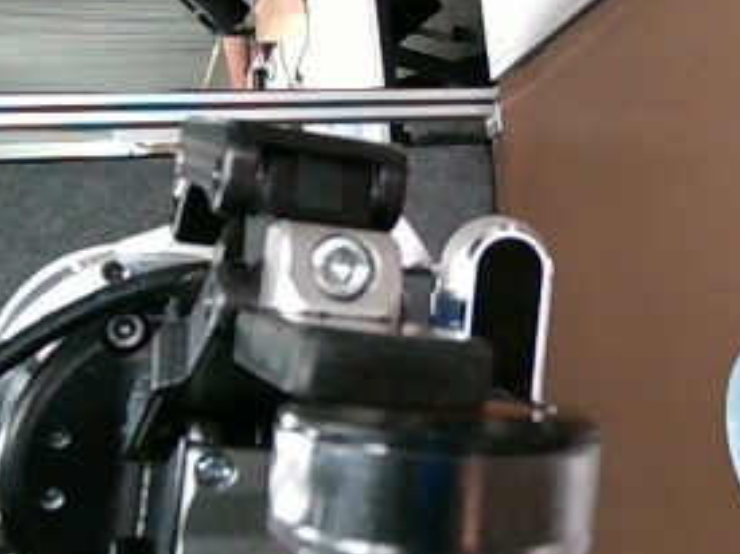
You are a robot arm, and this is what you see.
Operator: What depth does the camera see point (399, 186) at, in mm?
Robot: 165 millimeters
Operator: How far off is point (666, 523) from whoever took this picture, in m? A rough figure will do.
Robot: 1.12 meters
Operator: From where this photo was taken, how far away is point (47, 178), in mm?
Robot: 1434 millimeters
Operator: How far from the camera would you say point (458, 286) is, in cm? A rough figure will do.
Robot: 25 centimeters
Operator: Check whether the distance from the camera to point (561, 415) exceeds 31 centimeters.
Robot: no
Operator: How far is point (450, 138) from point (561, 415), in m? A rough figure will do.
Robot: 1.45 meters
